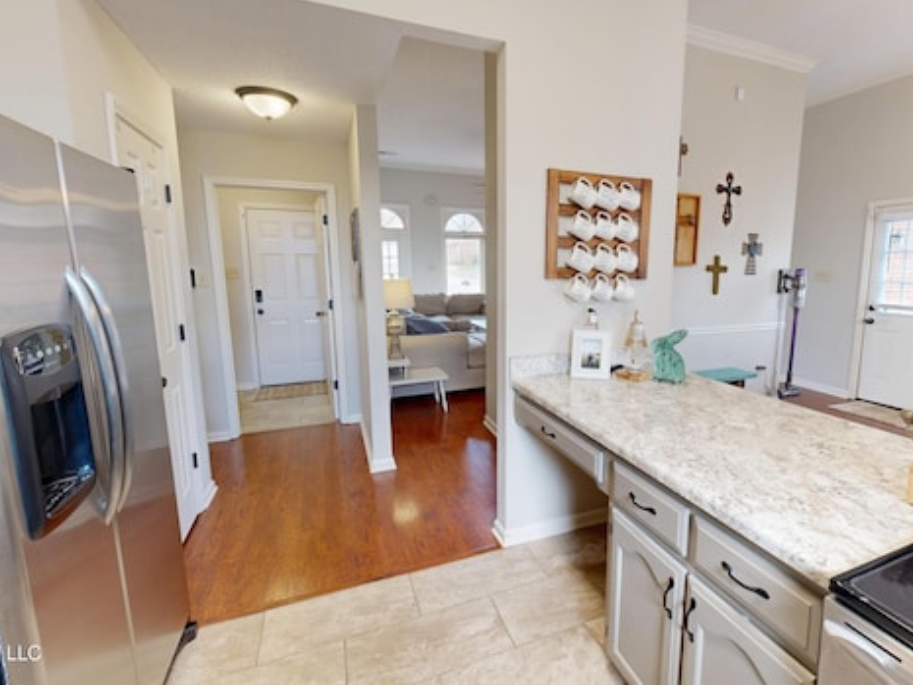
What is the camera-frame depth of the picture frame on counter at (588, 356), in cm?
226.8
